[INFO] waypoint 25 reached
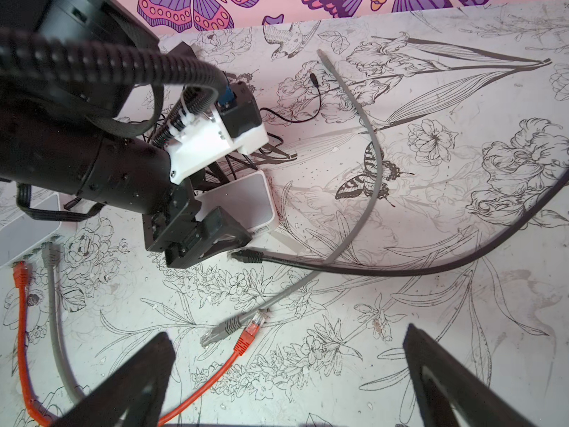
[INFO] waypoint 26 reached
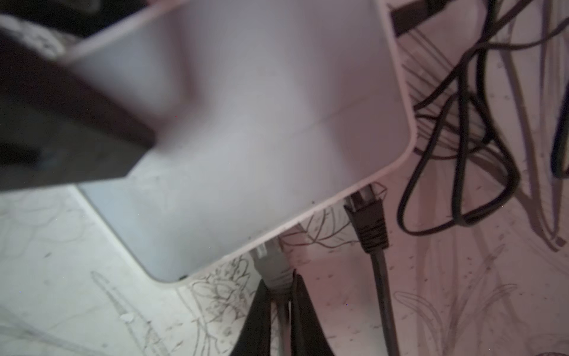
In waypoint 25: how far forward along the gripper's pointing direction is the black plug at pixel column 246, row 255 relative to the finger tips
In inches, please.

6.3

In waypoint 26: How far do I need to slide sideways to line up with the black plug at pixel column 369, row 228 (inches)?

right by 1.5

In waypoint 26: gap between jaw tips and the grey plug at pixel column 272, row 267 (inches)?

0.7

